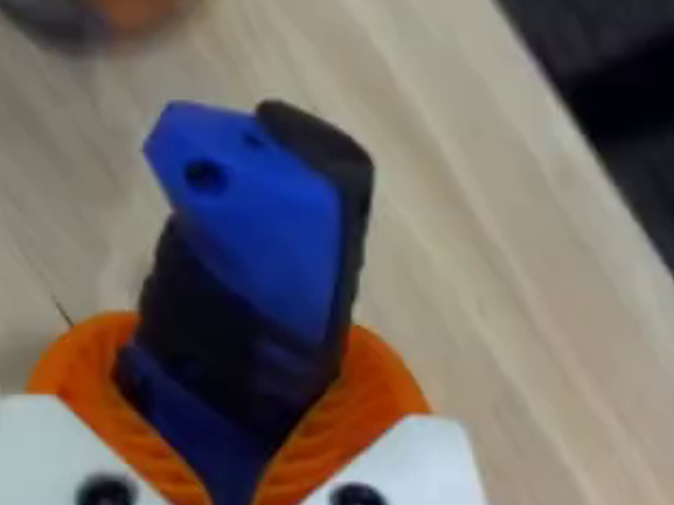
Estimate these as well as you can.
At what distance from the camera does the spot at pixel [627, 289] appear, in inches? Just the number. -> 20.3
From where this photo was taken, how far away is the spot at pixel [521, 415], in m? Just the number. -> 0.474
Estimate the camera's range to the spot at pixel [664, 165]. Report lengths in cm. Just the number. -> 175.2
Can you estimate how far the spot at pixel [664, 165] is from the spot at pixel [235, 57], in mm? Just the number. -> 1499
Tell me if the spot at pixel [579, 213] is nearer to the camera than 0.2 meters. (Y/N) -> N
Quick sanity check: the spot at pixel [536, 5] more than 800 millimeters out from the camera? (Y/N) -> Y
